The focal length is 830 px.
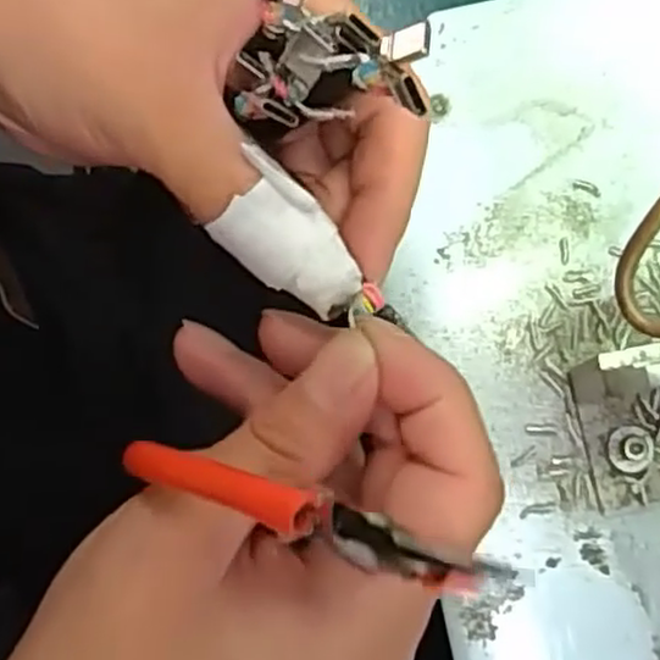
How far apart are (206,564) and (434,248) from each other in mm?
114

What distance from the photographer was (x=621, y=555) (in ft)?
0.72

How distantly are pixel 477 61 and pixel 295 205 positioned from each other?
0.354 ft

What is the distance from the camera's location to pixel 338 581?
151 mm

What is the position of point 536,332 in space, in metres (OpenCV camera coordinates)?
(0.059, 0.000, 0.230)

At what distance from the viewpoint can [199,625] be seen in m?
0.16

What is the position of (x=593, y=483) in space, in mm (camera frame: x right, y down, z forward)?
(72, 41, 221)

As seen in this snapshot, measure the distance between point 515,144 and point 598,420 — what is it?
0.08m

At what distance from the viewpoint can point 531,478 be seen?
22.5cm

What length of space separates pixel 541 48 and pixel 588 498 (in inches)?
5.22

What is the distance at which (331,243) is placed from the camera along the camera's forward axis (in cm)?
17.0

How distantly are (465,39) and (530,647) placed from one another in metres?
0.17

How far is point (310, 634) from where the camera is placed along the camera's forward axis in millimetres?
149

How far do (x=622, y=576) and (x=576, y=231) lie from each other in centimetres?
9.6

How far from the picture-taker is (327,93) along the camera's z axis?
169mm

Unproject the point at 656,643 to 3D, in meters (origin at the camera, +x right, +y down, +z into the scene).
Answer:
(0.087, 0.082, 0.216)

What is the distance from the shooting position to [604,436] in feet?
0.73

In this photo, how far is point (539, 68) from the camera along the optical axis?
9.48 inches
